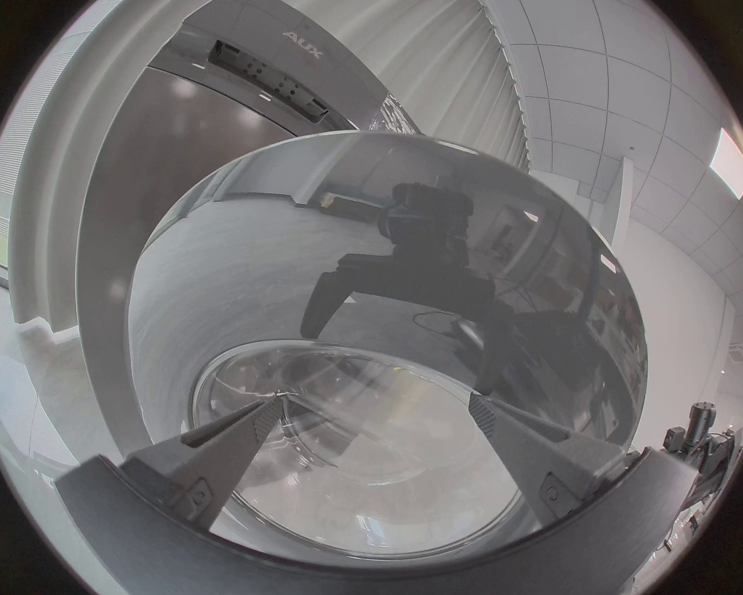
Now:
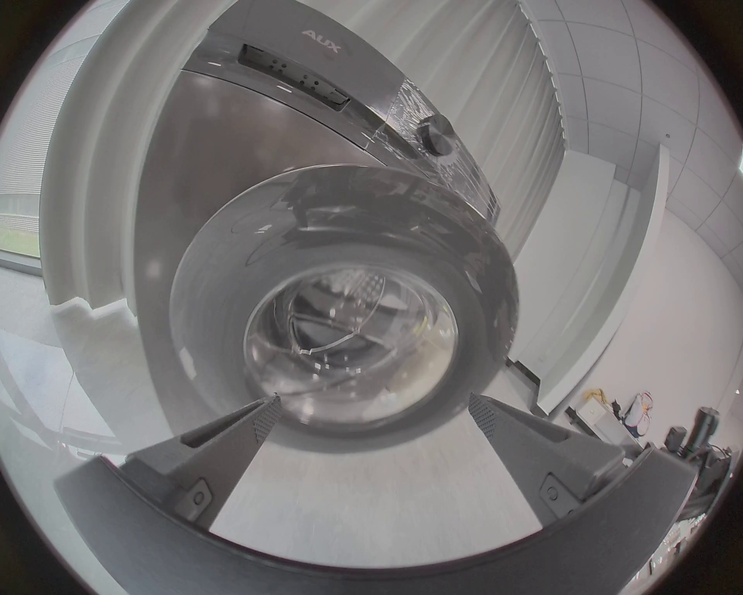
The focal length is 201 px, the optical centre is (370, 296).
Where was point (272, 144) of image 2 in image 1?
[235, 156]
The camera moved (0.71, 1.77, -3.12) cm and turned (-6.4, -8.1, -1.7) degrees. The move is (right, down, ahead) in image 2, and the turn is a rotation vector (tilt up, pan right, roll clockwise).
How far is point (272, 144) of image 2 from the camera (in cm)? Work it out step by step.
In image 1: (235, 156)
Lens distortion: too large to triangulate
Estimated depth ≈ 15.1 cm
